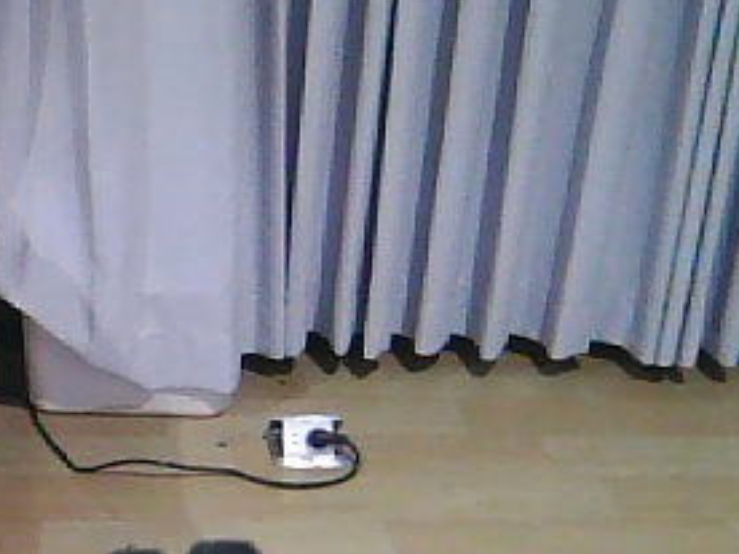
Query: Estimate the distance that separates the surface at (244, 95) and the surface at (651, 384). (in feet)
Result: 2.9
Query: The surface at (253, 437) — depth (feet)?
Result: 6.8
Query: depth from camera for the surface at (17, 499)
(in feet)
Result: 6.0
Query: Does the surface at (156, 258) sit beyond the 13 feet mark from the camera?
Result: no
